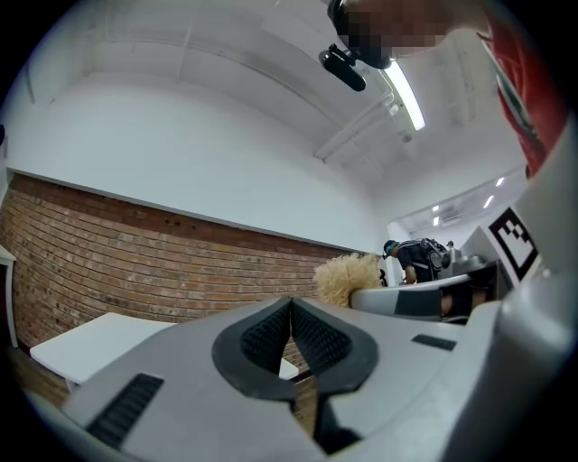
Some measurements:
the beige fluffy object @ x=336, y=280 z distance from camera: 4.5 inches
